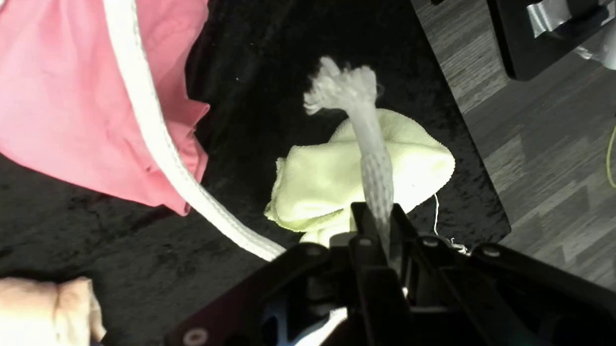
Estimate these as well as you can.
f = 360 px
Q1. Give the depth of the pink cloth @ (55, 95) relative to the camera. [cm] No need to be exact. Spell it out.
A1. Twenty-four centimetres

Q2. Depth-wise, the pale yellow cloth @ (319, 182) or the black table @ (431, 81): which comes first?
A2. The pale yellow cloth

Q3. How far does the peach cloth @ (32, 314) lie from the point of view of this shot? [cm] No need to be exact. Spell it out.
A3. Twenty-eight centimetres

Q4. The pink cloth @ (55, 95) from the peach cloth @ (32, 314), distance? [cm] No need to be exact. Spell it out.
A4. Eighteen centimetres

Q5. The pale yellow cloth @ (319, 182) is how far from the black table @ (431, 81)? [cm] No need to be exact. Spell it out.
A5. Sixteen centimetres

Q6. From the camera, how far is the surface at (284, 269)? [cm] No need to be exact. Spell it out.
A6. Eleven centimetres

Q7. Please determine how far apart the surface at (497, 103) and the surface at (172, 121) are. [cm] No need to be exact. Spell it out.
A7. One hundred fifty-seven centimetres

